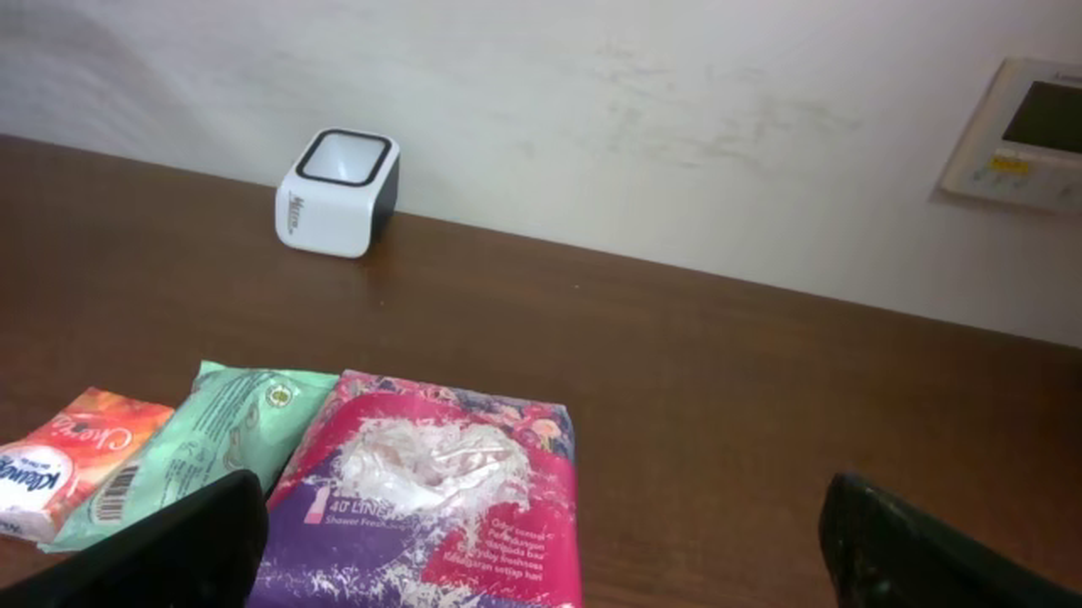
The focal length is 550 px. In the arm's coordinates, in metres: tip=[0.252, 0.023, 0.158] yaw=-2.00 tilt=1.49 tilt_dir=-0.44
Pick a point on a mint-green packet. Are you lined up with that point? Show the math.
Mint-green packet: pixel (242, 419)
Spot straight below the gripper: below the picture
Gap right in the picture ≈ -0.130 m
Gap up in the picture ≈ 0.142 m
Picture right, in the arm's axes = (cos(yaw), sin(yaw)) = (cos(-2.00), sin(-2.00)) = (-0.416, -0.909)
Picture up, in the arm's axes = (-sin(yaw), cos(yaw)) = (0.909, -0.416)
Move = gap right · picture right + gap up · picture up = -0.130 · (-0.416, -0.909) + 0.142 · (0.909, -0.416) = (0.183, 0.059) m
New position = tip + move = (0.252, 0.023) + (0.183, 0.059) = (0.435, 0.082) m
Length of the move = √(0.183² + 0.059²) = 0.192 m
Lined up (within 0.02 m)? 0.192 ≥ 0.02, so no
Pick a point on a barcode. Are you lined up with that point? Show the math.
Barcode: pixel (110, 499)
Spot straight below the gripper: below the picture
Gap right in the picture ≈ -0.164 m
Gap up in the picture ≈ 0.093 m
Picture right, in the arm's axes = (cos(yaw), sin(yaw)) = (cos(-2.00), sin(-2.00)) = (-0.416, -0.909)
Picture up, in the arm's axes = (-sin(yaw), cos(yaw)) = (0.909, -0.416)
Move = gap right · picture right + gap up · picture up = -0.164 · (-0.416, -0.909) + 0.093 · (0.909, -0.416) = (0.153, 0.110) m
New position = tip + move = (0.252, 0.023) + (0.153, 0.110) = (0.405, 0.133) m
Length of the move = √(0.153² + 0.110²) = 0.188 m
Lined up (within 0.02 m)? 0.188 ≥ 0.02, so no
